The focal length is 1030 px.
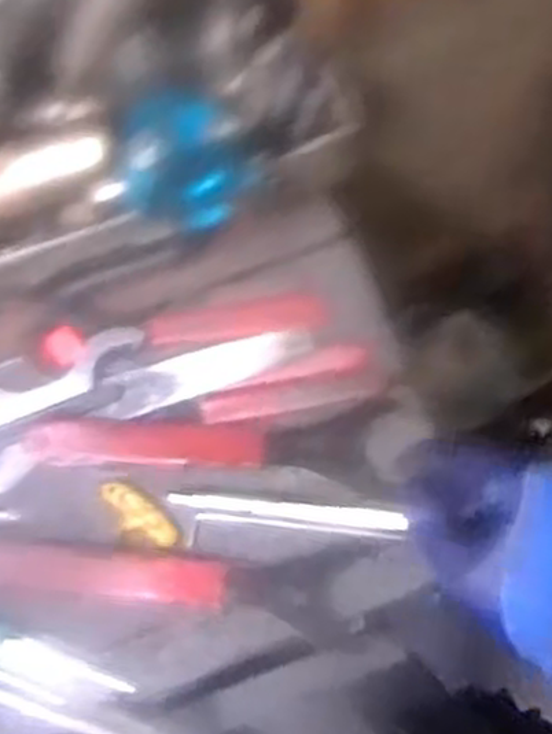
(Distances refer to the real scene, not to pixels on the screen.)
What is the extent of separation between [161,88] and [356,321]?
19.5 cm

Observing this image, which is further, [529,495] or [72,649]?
[72,649]

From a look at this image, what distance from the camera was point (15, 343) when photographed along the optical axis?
0.678 m

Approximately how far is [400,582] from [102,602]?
19.0cm

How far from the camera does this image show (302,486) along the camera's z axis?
0.670 m

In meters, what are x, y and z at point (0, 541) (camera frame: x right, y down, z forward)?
(-0.176, 0.111, 0.666)

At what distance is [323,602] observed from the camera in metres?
0.658

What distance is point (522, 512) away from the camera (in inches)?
18.20

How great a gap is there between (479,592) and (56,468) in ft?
1.006

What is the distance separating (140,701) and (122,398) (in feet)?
0.622

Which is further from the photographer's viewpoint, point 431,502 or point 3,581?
point 3,581

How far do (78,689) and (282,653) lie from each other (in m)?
0.128

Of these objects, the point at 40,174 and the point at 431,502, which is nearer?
the point at 431,502

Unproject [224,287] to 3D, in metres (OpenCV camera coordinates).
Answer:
(-0.034, -0.053, 0.687)

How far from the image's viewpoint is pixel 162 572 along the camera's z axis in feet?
2.169

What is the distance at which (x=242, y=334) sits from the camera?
0.682m

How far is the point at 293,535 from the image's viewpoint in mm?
658

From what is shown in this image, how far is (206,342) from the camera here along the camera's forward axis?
0.678m

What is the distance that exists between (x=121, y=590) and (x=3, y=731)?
0.114 meters

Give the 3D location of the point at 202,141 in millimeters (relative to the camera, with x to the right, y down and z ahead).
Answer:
(-46, -143, 652)

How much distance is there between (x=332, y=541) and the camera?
2.159 feet
